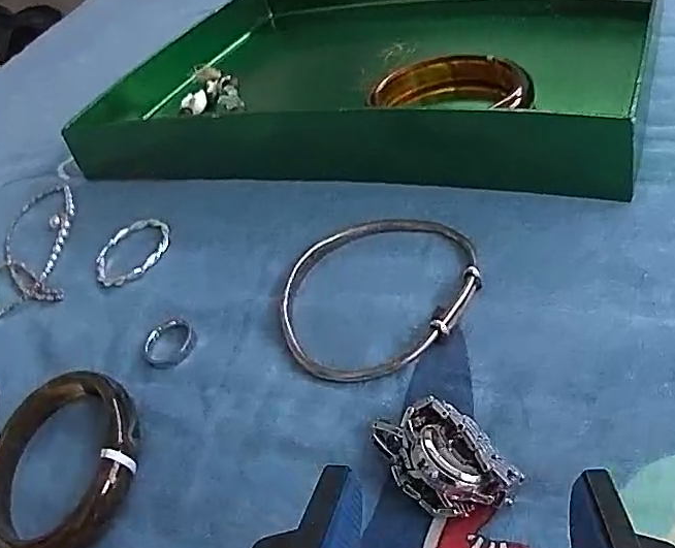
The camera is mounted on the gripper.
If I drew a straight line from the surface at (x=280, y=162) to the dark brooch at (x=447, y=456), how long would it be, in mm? Around 165 mm.
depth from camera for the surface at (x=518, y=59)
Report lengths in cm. 31.5 cm, roughly.
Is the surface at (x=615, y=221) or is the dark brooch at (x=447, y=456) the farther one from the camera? That would be the surface at (x=615, y=221).
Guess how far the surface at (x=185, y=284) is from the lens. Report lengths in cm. About 25.2 cm from the camera.
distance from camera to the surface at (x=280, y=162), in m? Its depth is about 0.276 m.
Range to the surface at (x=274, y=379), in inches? It's roughly 7.8 in from the lens.
